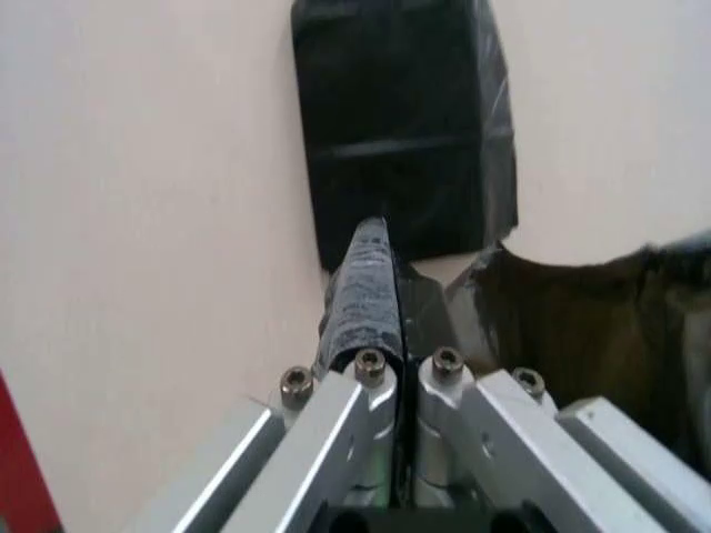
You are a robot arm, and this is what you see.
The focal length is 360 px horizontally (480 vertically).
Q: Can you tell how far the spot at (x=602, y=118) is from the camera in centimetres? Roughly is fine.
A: 57
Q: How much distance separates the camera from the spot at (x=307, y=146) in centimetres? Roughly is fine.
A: 43
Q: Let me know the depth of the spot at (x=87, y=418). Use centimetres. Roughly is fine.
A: 47
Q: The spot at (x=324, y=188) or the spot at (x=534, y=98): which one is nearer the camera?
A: spot at (x=324, y=188)
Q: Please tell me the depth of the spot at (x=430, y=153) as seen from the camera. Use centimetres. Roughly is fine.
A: 44
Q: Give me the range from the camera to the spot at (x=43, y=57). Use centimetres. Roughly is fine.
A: 36
